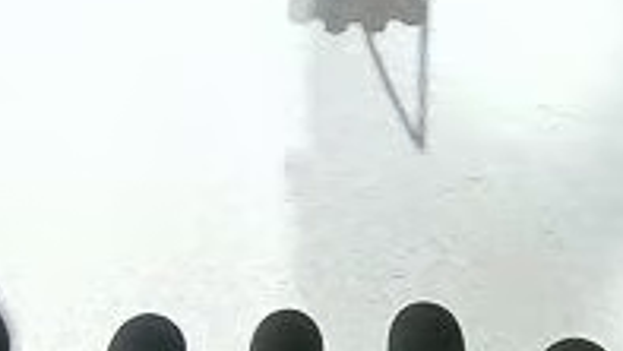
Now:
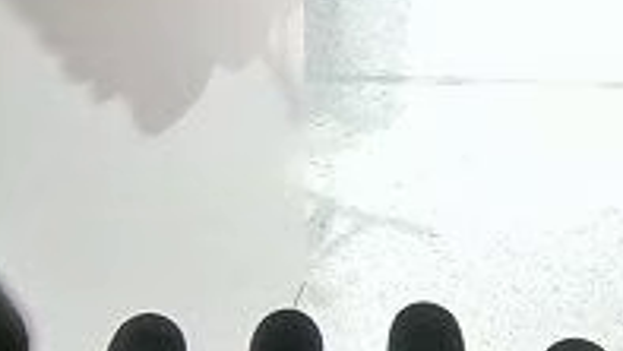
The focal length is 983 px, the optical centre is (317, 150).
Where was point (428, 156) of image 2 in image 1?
[14, 48]
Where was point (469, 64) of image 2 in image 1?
out of view
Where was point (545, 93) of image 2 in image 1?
out of view
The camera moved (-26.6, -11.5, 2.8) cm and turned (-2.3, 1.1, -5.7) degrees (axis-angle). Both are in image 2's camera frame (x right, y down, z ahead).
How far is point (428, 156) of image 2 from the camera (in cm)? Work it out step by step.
Same point in image 1: (14, 48)
Lens distortion: small
With the camera's turn undone = (14, 48) rotated by (2.3, -1.1, 5.7) degrees = (5, -24)
Parallax in x = 5 - 428 = -423 px
Pixels from centre = 5 - 317 = -312 px
Depth = (focal length * move right - pixels from centre * move ahead) / parallax = (983 * (-26.6) - (-312) * 2.8) / (-423) = (-26147.8 - (-873.6)) / (-423) = -25274.2 / (-423) = 59.7 cm
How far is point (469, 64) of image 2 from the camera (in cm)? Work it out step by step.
Same point in image 1: out of view, so can't triangulate
Estimated depth ≈ 58.8 cm
